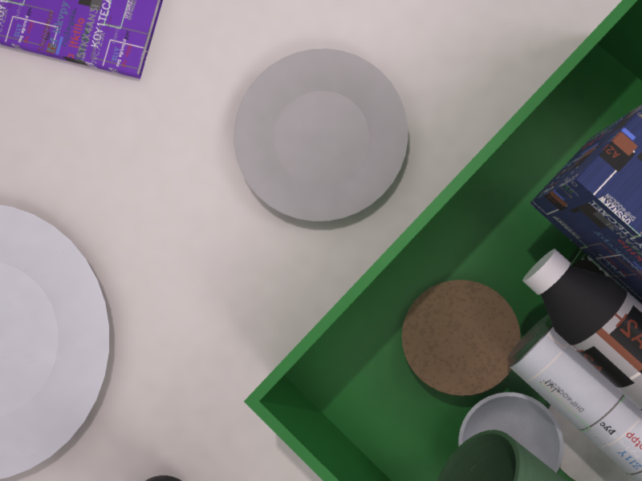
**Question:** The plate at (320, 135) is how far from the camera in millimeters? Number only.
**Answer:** 543

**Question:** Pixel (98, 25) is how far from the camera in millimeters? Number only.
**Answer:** 560

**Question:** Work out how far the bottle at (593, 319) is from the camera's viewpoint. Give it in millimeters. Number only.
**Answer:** 392

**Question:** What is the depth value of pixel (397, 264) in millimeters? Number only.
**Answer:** 530

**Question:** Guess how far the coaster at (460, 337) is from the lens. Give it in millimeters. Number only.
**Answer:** 503

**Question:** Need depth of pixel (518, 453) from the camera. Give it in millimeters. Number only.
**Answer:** 391

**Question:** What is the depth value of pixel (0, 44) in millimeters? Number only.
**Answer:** 578

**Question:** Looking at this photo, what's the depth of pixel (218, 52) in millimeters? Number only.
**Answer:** 560

